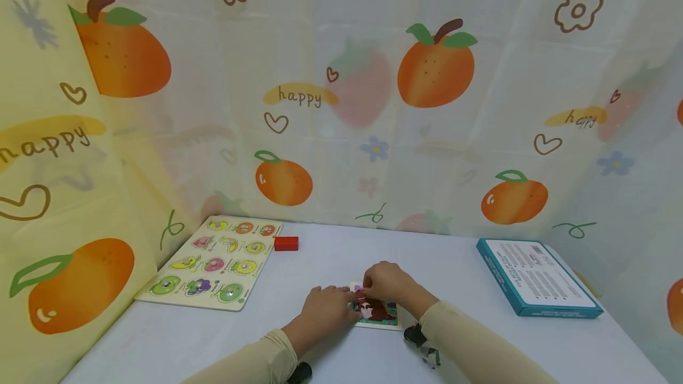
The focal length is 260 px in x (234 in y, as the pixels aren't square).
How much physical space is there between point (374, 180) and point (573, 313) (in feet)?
1.73

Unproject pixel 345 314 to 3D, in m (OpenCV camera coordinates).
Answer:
(-0.005, 0.244, 0.463)

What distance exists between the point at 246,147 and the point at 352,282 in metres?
0.45

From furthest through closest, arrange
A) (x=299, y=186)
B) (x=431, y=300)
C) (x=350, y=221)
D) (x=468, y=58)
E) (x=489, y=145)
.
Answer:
1. (x=350, y=221)
2. (x=299, y=186)
3. (x=489, y=145)
4. (x=468, y=58)
5. (x=431, y=300)

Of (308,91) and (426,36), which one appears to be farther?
(308,91)

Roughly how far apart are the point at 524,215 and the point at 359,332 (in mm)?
559

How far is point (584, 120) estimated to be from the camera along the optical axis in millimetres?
542

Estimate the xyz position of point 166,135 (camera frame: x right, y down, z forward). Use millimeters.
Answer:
(-398, -139, 565)

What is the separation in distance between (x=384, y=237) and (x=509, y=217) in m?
0.35

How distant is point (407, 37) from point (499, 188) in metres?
0.46

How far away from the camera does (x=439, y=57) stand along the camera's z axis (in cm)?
49.5

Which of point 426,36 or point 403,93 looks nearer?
point 426,36

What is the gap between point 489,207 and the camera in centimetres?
70.2

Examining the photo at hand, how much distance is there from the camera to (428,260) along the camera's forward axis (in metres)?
0.70

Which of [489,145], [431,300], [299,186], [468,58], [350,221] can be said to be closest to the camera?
[431,300]

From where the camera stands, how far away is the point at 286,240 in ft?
2.23

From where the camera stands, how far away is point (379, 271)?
52.4 cm

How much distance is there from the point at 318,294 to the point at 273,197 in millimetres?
346

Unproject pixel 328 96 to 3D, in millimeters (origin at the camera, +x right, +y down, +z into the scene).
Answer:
(-41, -224, 543)

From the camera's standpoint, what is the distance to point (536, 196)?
650 mm

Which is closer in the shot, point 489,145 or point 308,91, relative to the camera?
point 308,91

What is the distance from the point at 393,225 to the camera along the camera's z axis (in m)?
0.77

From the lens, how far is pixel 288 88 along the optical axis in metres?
0.54
